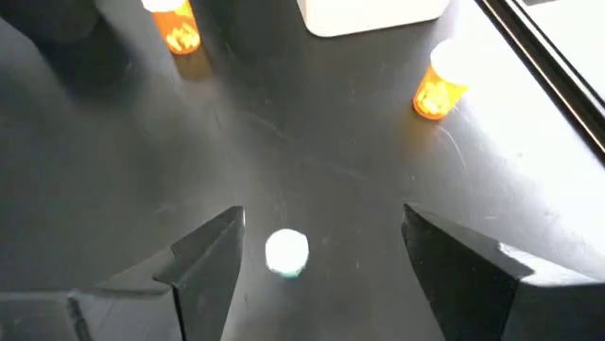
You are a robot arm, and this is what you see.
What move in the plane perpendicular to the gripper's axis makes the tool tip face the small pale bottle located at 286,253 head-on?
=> left by 1.9 centimeters and down by 6.4 centimeters
